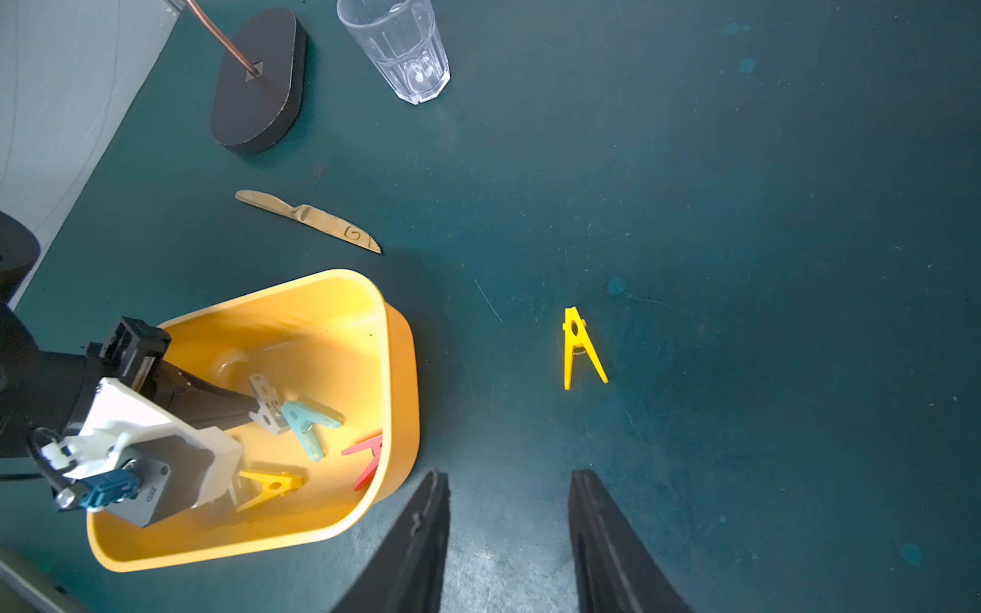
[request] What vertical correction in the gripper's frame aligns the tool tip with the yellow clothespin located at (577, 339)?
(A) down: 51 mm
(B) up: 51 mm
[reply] A
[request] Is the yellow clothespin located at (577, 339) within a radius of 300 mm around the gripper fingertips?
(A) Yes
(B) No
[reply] A
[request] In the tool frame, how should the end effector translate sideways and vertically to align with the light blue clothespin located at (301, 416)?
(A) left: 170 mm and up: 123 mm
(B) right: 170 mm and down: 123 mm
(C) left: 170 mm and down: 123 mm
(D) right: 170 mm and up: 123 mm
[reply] C
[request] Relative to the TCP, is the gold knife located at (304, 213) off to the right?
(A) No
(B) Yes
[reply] A
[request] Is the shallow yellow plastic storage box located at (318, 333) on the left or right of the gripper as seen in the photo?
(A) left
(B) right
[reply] A
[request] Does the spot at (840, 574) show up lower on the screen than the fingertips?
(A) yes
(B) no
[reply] A
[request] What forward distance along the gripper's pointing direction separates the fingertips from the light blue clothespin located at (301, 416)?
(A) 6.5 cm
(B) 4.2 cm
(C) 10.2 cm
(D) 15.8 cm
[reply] D
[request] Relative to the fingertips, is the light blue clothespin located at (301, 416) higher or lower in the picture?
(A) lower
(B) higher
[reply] B
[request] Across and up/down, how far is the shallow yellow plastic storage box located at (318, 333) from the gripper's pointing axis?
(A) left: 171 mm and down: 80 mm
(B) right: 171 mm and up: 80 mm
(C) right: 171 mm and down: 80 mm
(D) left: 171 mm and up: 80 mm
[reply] A
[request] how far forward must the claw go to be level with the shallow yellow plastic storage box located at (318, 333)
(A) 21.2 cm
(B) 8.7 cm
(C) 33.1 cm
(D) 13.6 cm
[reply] A
